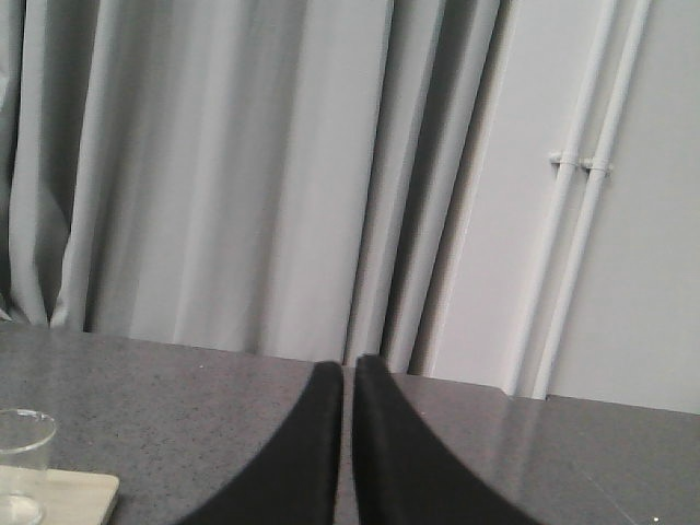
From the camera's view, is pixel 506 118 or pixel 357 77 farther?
pixel 506 118

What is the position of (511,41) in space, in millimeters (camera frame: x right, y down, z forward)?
(209, -279, 718)

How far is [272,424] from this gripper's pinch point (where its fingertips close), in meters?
0.47

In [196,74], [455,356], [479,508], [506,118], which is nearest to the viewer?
[479,508]

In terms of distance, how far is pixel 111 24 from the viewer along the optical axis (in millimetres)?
633

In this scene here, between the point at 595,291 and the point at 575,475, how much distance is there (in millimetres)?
305

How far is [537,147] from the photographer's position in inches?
29.44

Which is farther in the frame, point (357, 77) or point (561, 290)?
point (561, 290)

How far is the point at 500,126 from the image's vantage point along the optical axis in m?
0.74

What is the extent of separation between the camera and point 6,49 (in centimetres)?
61.7

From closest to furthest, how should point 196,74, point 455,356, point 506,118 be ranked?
point 196,74 → point 506,118 → point 455,356

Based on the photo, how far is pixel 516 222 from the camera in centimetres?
76.2

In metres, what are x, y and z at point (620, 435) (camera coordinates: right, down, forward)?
(0.352, 0.244, 0.715)

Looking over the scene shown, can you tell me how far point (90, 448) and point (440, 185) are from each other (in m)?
0.51

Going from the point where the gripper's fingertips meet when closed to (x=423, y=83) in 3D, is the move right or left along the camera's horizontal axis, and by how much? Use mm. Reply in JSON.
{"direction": "right", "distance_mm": 90}

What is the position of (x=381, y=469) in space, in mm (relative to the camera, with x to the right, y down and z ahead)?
(4, 30, 74)

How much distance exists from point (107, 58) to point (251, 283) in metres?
0.32

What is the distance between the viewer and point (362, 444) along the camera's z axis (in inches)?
3.76

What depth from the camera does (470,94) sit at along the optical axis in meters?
0.72

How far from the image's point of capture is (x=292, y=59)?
0.69m

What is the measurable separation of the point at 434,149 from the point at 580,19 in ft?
0.84

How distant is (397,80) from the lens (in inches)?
27.78

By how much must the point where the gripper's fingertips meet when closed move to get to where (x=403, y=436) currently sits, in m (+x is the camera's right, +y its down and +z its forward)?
(0.007, -0.004, -0.035)

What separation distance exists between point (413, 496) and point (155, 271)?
2.348ft

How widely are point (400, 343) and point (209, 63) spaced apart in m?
0.45

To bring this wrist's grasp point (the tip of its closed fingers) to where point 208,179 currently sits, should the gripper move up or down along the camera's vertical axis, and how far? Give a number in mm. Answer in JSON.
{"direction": "up", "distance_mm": 123}

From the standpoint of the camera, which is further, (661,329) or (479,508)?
(661,329)
